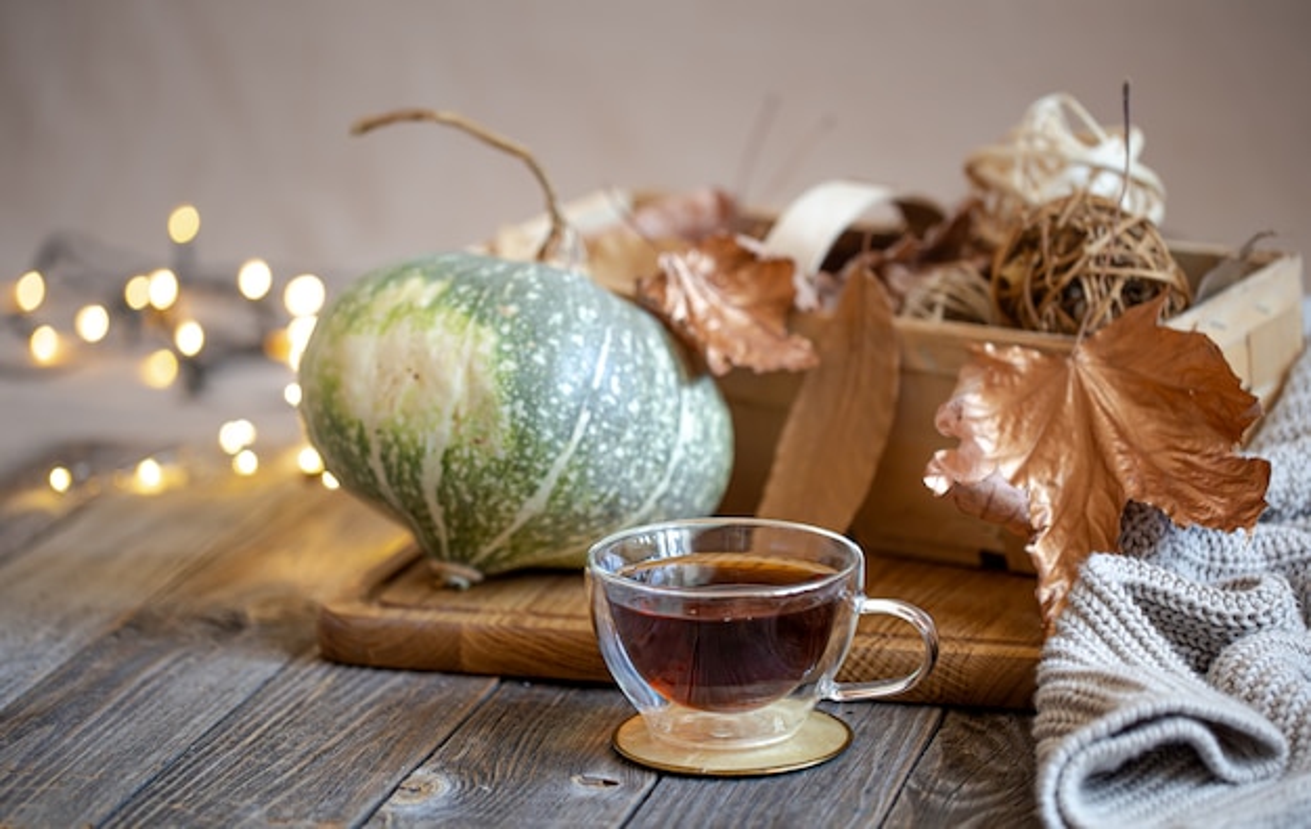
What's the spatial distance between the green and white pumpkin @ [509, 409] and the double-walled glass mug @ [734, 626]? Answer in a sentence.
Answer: Taking depth into account, the green and white pumpkin @ [509, 409] and the double-walled glass mug @ [734, 626] are 0.17 m apart.
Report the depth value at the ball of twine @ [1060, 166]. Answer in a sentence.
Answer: The ball of twine @ [1060, 166] sits 1.27 m from the camera.
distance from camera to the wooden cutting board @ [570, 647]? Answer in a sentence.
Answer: The camera sees the wooden cutting board @ [570, 647] at a depth of 1.11 m.
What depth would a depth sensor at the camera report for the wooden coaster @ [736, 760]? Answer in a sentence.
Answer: Measured from the camera, the wooden coaster @ [736, 760] is 1.02 m away.
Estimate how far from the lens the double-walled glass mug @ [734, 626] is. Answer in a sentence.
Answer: The double-walled glass mug @ [734, 626] sits 1.00 m from the camera.
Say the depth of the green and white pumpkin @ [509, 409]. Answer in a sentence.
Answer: The camera depth at the green and white pumpkin @ [509, 409] is 1.13 m.
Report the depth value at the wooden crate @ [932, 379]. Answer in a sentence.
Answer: The z-distance from the camera to the wooden crate @ [932, 379] is 1.19 m.
